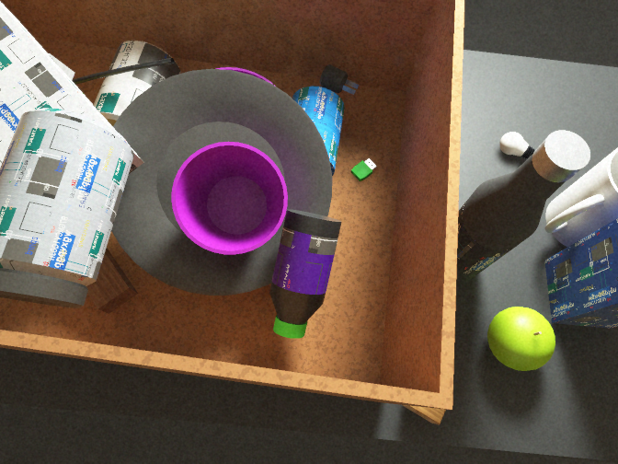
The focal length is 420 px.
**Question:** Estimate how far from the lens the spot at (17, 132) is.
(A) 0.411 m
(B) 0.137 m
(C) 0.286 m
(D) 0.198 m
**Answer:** C

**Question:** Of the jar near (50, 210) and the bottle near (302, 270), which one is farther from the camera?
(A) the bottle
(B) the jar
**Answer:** A

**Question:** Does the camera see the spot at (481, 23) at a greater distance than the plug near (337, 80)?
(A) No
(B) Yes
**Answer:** B

